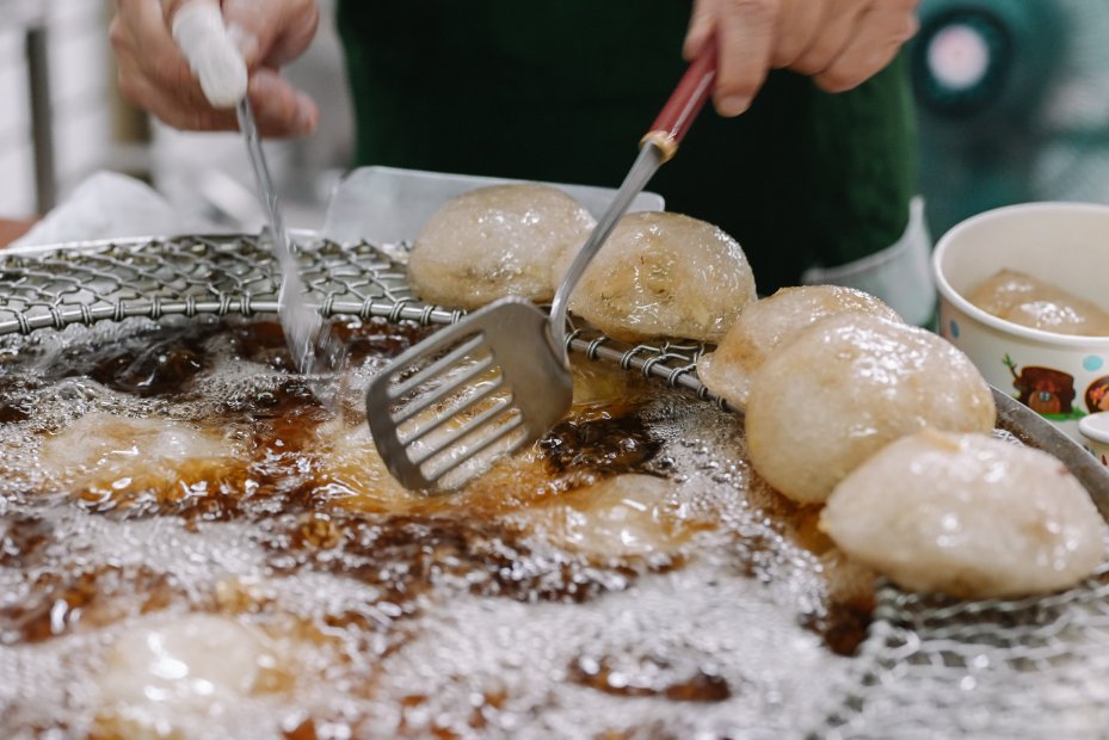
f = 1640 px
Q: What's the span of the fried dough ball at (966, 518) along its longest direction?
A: roughly 9 centimeters
